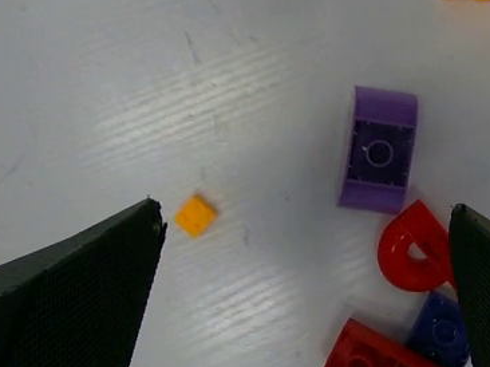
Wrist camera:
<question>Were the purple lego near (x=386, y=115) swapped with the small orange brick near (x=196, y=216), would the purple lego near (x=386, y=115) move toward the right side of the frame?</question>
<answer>No.</answer>
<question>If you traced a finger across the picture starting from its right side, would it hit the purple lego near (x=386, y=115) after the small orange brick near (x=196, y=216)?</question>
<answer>No.</answer>
